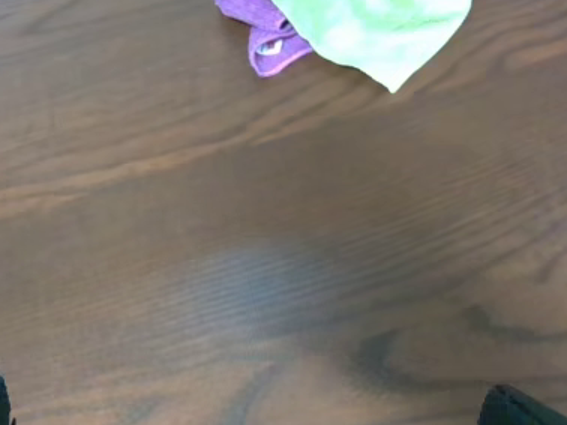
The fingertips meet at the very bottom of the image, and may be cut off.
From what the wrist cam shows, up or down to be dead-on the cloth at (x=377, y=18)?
up
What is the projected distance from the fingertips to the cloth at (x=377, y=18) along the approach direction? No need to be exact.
389 mm
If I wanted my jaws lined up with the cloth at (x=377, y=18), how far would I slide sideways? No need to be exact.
right 114 mm
